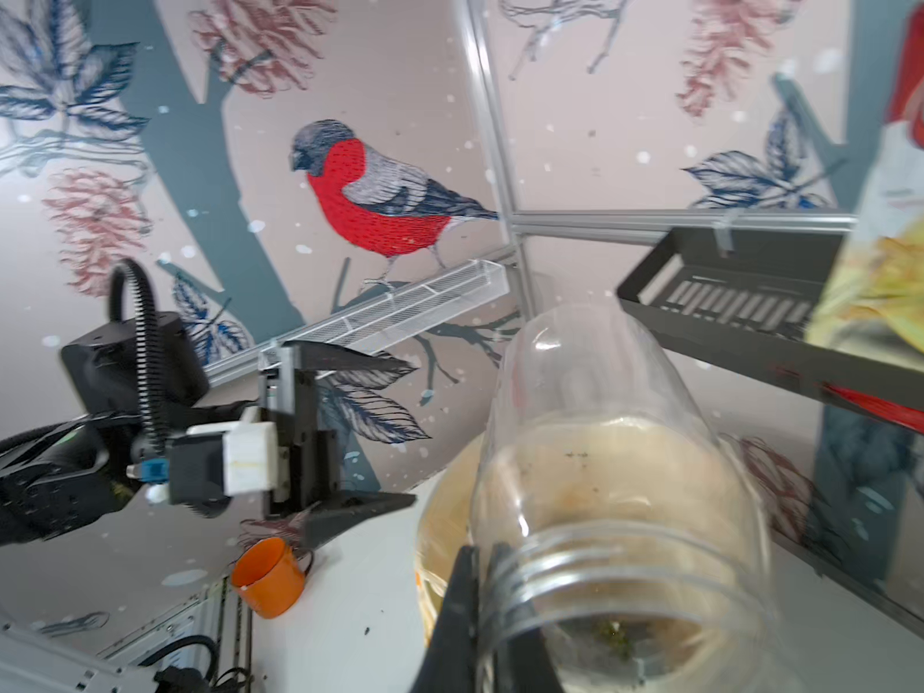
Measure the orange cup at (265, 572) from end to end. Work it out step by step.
Actual size: about 11.5 cm
Edge pixels: (248, 550), (292, 605)
Apparent size = sqrt((292 - 248)^2 + (605 - 550)^2) = 70 px
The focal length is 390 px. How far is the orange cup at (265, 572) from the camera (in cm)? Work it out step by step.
Distance = focal length * actual size / apparent size = 390 * 11.5 / 70 = 64.1 cm
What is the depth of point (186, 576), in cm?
71.9
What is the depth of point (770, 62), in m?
0.388
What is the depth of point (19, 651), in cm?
37.2
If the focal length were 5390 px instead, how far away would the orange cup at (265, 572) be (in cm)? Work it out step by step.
Distance = focal length * actual size / apparent size = 5390 * 11.5 / 70 = 885.5 cm
